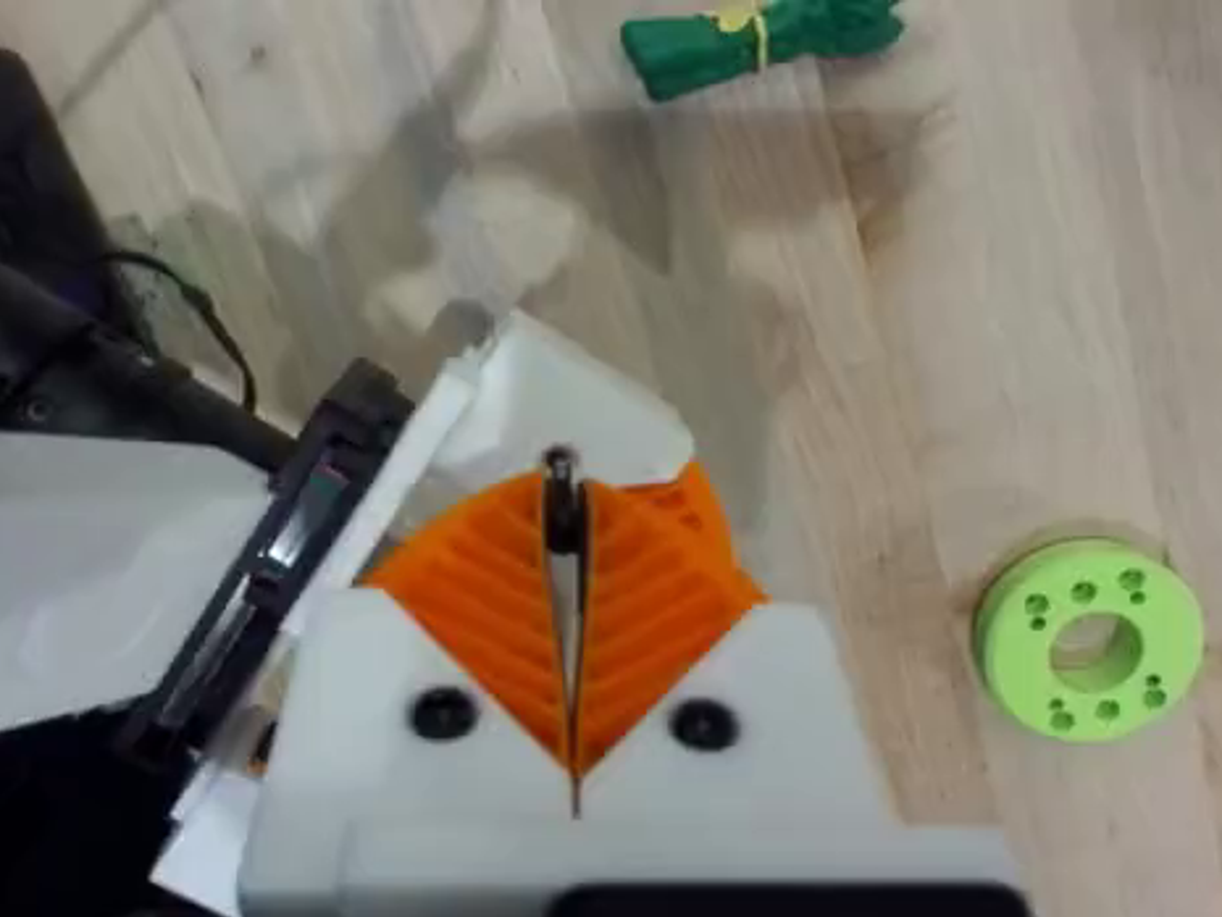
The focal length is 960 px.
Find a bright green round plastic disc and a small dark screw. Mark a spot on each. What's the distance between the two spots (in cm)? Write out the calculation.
Bright green round plastic disc: pixel (1086, 697), depth ≈ 40.6 cm
Small dark screw: pixel (702, 721), depth ≈ 12.7 cm
Difference across the image ≈ 21.6 cm
Depth difference = 40.6 − 12.7 = 27.9 cm
Total distance = √(difference across the image² + depth difference²) = √(21.6² + 27.9²) = 35.3 cm
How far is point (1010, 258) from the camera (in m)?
0.38
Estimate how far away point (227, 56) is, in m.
0.37
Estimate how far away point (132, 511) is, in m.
0.17
